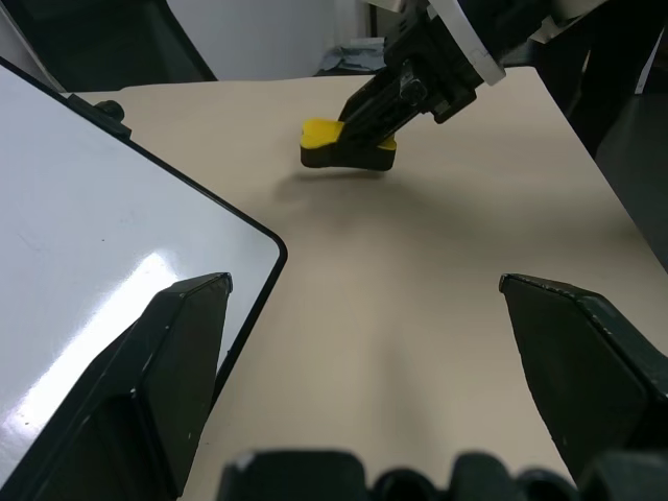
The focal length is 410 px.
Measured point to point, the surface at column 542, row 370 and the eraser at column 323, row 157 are 23.5 cm apart.
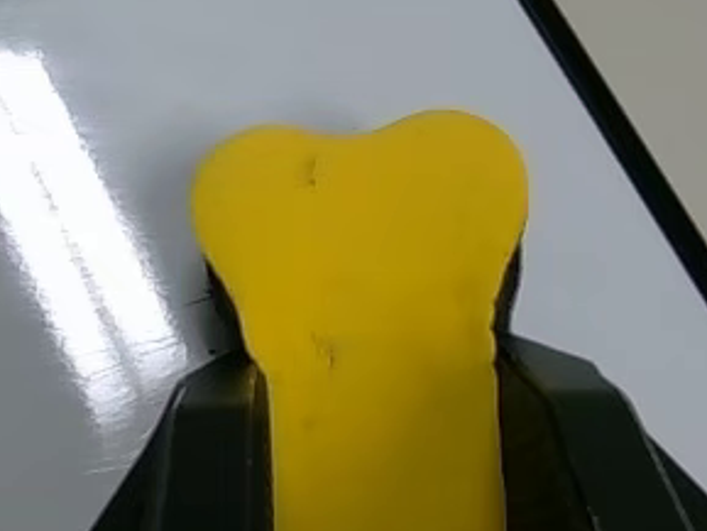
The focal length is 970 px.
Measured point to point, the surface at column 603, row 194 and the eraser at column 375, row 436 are 4.7 cm apart.
